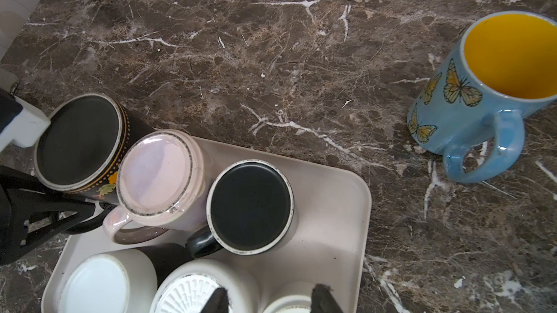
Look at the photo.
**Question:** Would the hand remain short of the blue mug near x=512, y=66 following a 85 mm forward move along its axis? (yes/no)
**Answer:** yes

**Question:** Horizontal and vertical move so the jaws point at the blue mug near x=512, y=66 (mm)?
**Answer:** 241 right, 76 up

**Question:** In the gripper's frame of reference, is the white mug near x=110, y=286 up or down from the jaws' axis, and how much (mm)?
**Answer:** 79 down

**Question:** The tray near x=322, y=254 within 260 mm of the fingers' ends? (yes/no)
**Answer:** yes

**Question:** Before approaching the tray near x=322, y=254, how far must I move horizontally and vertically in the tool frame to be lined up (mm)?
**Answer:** 64 right, 114 down

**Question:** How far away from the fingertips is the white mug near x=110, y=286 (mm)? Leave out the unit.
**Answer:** 169

